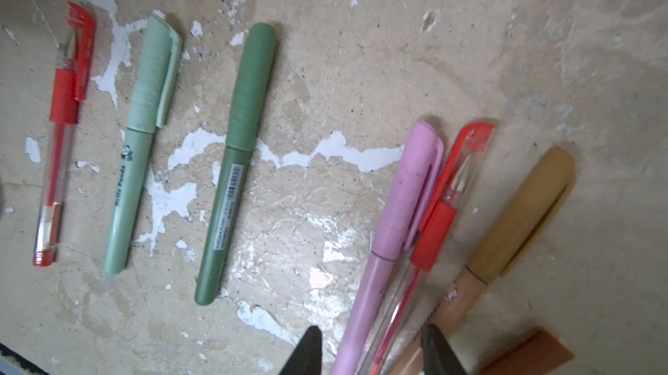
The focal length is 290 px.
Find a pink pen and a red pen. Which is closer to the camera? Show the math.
Pink pen: at (416, 175), depth ≈ 12.2 cm
Red pen: at (76, 47), depth ≈ 16.7 cm
Depths: 12.2 < 16.7
Answer: pink pen
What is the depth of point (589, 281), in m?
0.120
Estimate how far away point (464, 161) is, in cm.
12.2
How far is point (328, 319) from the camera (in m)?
0.143
